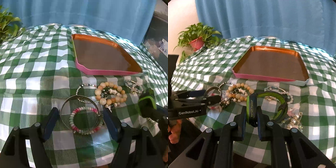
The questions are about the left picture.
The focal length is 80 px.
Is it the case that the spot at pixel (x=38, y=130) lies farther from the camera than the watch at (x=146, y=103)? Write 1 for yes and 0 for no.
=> 0
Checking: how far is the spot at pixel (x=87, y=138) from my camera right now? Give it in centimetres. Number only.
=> 10.2
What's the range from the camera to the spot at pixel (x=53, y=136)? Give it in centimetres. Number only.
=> 9.2
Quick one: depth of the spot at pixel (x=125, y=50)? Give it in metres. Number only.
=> 0.326
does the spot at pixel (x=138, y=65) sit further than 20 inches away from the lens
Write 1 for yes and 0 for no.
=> 0
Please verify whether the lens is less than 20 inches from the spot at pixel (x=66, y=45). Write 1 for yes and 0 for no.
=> 1
